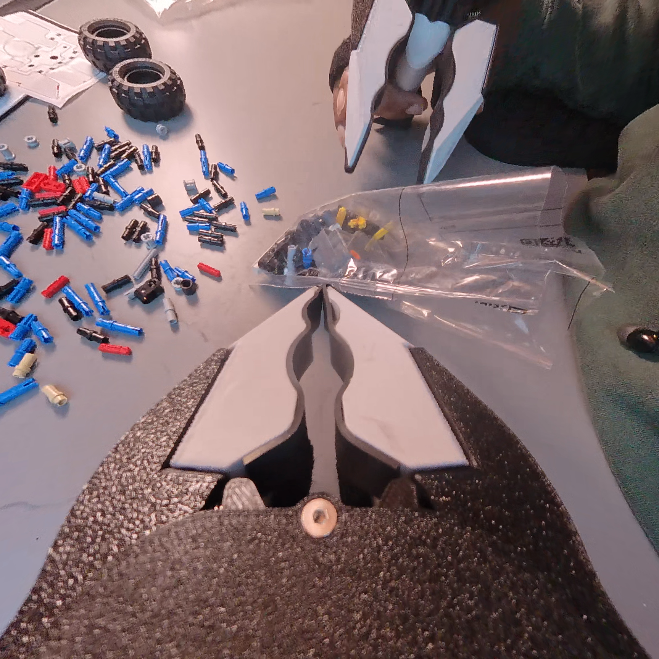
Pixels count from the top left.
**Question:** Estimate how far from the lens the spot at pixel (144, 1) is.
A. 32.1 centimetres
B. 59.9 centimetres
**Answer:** A

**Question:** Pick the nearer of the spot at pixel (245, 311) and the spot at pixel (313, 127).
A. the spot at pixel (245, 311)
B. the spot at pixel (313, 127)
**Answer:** A

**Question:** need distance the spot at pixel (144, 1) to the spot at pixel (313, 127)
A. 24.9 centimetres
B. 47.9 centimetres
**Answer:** A

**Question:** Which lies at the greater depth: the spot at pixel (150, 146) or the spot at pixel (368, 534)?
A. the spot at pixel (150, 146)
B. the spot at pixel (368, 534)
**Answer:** A

